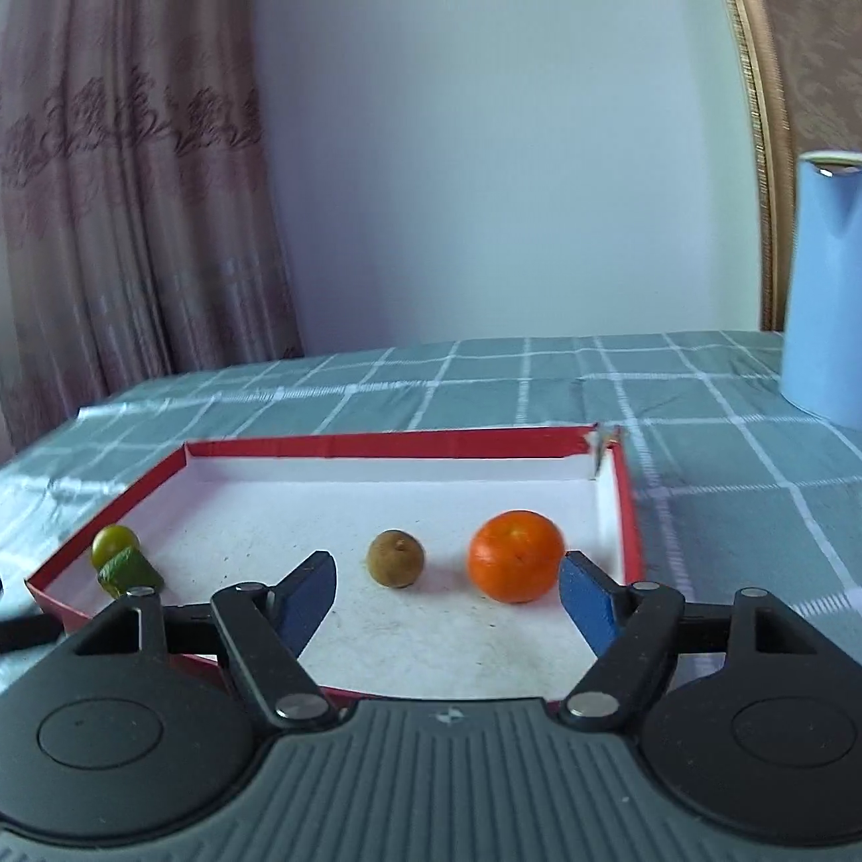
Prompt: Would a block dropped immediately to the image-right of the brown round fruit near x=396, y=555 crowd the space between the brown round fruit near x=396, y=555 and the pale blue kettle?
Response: Yes

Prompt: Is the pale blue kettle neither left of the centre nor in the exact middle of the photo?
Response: Yes

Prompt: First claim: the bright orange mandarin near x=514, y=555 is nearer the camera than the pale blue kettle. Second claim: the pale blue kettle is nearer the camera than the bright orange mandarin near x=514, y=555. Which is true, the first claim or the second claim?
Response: The first claim

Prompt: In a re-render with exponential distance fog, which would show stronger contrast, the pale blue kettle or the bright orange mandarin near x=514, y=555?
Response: The bright orange mandarin

